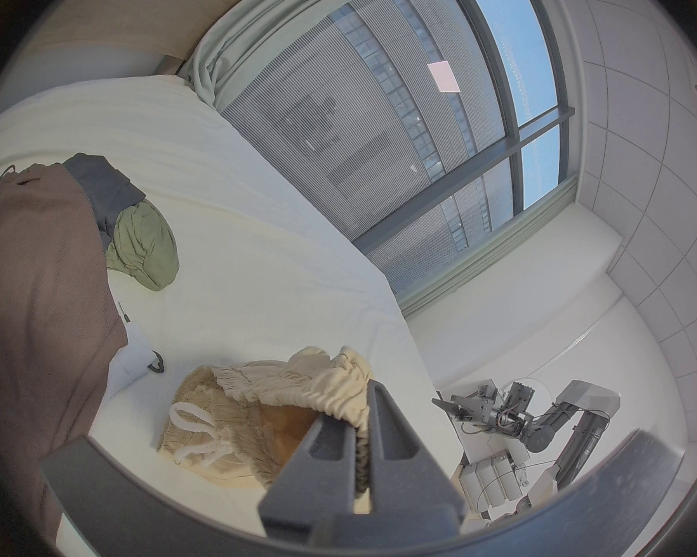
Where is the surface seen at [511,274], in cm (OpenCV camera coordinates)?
(172.0, -4.2, 175.8)

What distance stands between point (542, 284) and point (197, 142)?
2722 millimetres

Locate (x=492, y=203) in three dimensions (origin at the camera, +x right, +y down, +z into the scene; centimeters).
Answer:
(133.9, -70.0, 155.1)

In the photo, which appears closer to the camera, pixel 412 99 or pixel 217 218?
pixel 217 218

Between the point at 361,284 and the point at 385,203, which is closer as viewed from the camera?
the point at 361,284

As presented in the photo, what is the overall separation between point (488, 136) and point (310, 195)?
145.6 cm

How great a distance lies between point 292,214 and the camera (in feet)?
2.624

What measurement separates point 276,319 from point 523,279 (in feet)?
7.696

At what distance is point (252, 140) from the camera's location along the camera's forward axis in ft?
3.091

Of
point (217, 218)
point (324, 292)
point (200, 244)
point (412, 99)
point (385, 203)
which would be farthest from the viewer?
point (385, 203)

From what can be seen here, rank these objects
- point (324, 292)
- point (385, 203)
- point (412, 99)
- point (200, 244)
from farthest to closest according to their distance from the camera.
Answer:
point (385, 203), point (412, 99), point (324, 292), point (200, 244)

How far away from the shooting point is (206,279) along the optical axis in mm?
303

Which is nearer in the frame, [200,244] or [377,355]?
[200,244]

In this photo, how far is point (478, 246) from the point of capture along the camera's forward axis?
167.7 cm

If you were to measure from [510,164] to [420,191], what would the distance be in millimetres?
908

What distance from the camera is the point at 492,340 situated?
1.691 metres

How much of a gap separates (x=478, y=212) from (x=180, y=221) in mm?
2037

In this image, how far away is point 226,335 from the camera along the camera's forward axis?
283 millimetres

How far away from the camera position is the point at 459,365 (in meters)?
1.778

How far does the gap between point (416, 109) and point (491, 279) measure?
176.8cm

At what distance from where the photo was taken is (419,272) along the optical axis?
197.3cm

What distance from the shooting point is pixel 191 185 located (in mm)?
360

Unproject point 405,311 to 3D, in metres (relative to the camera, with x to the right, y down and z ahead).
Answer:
(0.596, 0.344, 2.044)
